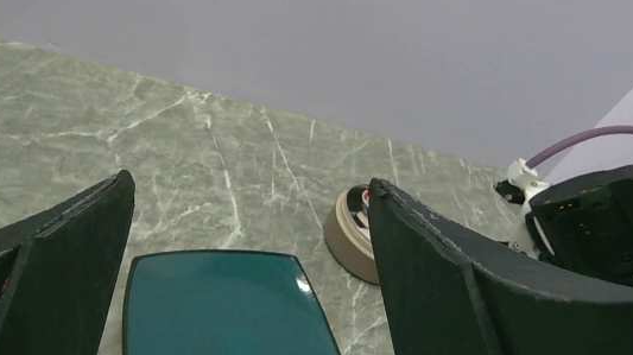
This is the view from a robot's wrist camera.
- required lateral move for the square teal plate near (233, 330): Left
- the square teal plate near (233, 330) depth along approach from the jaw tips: 3.9 cm
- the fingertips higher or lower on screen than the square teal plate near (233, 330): Higher
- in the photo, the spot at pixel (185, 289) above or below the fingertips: Below
